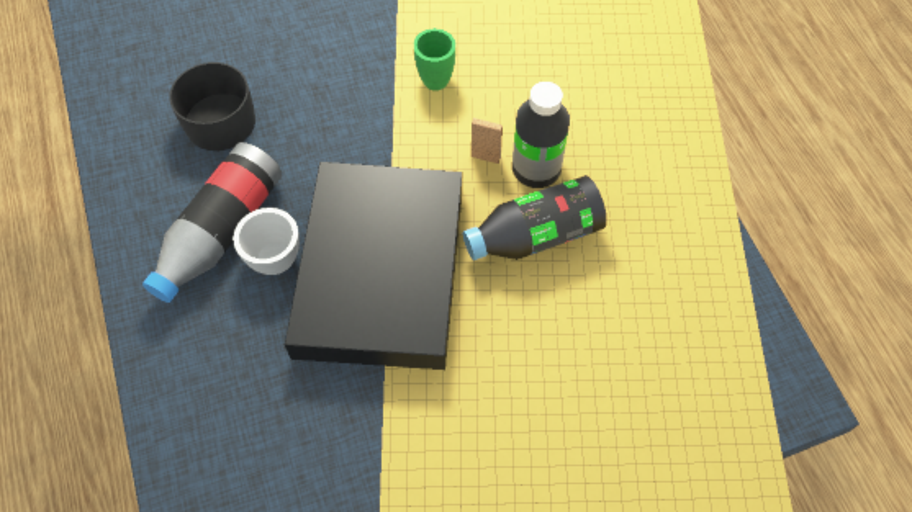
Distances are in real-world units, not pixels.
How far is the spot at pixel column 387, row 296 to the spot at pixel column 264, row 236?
15cm
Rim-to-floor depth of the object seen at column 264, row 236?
4cm
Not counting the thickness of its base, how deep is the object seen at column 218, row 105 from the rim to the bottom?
5cm
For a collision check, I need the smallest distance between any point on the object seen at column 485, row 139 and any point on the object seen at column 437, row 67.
8cm
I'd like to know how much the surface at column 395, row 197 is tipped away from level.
0°
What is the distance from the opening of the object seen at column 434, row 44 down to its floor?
6cm
